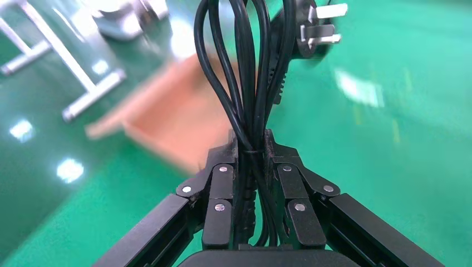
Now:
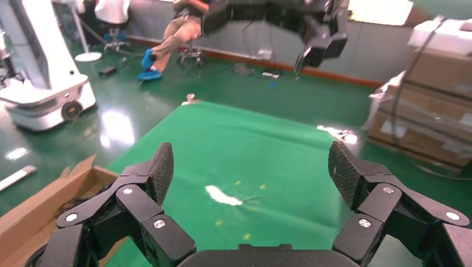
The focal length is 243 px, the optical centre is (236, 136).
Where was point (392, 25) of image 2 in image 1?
out of view
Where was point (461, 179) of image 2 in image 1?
out of view
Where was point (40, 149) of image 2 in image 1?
[128, 58]
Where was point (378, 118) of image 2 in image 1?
out of view
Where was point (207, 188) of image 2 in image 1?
[341, 78]
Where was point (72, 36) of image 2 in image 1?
out of view
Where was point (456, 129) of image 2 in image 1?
out of view
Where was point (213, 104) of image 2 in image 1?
out of view
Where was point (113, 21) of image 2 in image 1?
out of view
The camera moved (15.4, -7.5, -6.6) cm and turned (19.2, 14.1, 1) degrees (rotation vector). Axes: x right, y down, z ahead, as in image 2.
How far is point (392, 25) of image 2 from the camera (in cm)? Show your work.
In image 1: out of view, so can't triangulate
Estimated depth ≈ 253.2 cm
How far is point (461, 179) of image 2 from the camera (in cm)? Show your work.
In image 1: out of view, so can't triangulate
Estimated depth ≈ 165.9 cm
